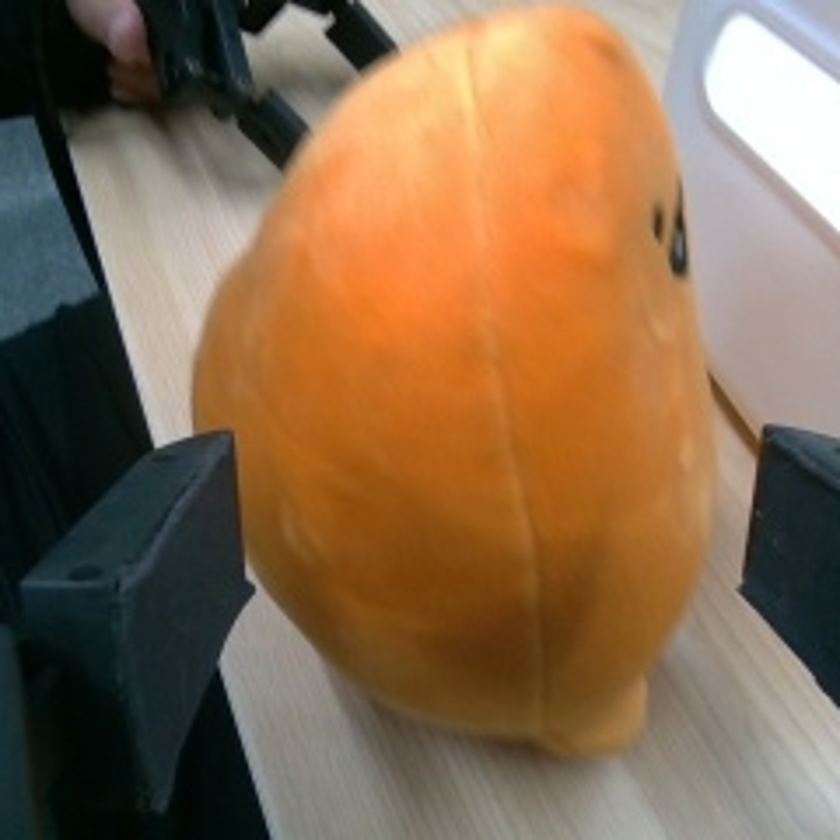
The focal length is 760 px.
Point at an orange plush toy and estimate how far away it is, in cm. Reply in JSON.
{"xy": [453, 383], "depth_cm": 10.9}
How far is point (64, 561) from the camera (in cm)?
6.8
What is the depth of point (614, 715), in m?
0.16
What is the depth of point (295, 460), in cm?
12.0
